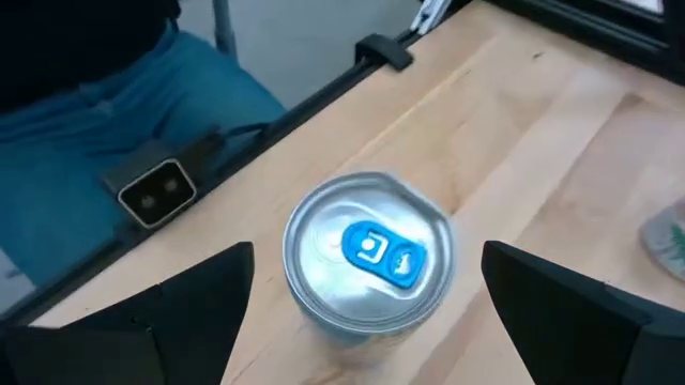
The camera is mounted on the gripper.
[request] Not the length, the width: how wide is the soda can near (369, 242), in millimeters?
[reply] 51 mm
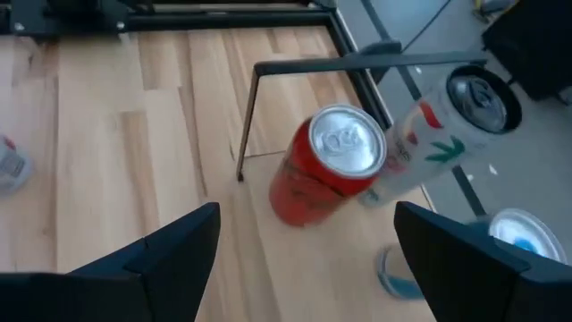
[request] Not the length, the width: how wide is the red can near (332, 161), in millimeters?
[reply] 58 mm
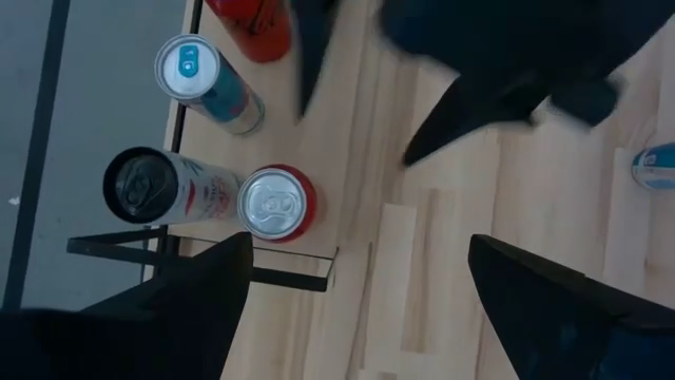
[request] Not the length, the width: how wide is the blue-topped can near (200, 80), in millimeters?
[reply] 46 mm
